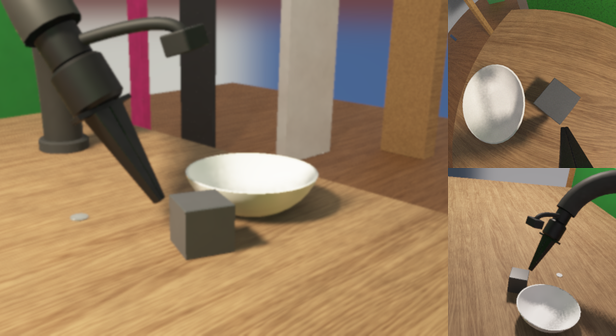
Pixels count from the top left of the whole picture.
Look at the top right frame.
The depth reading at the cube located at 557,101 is 151 millimeters.
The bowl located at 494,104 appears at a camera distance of 234 millimeters.
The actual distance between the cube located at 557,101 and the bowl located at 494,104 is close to 164 millimeters.
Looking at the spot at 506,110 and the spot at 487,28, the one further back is the spot at 487,28.
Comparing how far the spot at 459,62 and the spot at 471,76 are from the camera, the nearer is the spot at 471,76.
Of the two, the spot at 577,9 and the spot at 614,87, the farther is the spot at 577,9.
